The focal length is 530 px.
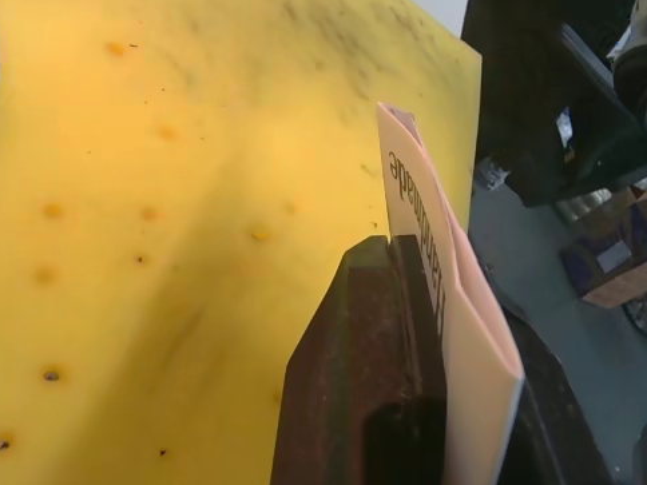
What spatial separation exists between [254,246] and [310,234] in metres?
0.023

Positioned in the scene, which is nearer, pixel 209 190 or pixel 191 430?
pixel 191 430

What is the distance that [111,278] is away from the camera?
0.414 feet

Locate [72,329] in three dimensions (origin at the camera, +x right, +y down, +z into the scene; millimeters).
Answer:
(-53, 18, 116)

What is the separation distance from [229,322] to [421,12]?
271mm

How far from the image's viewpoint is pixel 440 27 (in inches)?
13.22

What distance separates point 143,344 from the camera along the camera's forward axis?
12.2 cm

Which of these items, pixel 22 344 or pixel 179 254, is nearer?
pixel 22 344

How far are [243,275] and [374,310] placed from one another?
3.33 inches

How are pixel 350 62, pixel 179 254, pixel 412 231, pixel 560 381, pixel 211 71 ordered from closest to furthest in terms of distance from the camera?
pixel 560 381, pixel 412 231, pixel 179 254, pixel 211 71, pixel 350 62

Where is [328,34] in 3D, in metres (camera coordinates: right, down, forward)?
(0.002, -0.100, 0.248)

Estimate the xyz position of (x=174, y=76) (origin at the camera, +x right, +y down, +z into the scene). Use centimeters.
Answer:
(-4.9, -5.5, 17.4)

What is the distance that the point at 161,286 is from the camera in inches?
5.21

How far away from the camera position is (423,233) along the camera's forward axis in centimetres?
7.6

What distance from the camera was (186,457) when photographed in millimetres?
115

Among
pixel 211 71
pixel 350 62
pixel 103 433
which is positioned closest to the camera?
pixel 103 433

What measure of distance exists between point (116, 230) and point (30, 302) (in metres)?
0.027

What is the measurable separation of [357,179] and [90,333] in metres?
0.113

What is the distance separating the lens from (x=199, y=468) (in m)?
0.115

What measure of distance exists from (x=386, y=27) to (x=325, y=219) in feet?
0.528

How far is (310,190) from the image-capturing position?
18.3 cm

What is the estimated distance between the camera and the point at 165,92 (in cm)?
16.8

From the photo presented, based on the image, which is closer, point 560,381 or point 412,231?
point 560,381
